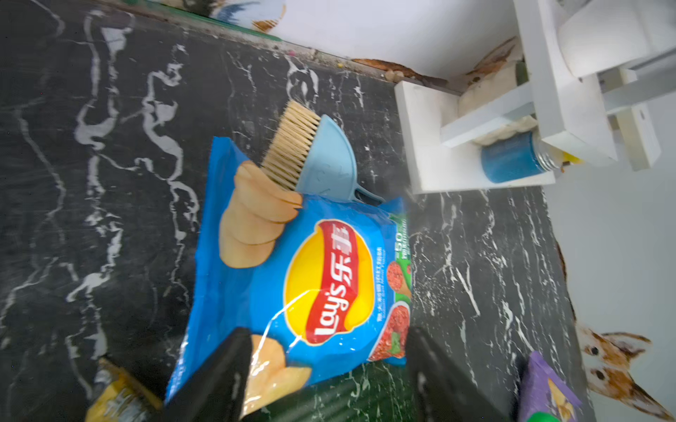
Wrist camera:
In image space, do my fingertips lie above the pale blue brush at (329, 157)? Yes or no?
No.
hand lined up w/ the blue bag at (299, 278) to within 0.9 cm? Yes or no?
No.
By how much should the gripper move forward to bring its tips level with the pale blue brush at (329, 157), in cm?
19.2 cm.
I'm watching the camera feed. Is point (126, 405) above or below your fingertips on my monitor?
Below.
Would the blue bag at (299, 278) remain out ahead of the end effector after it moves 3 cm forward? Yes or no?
Yes.
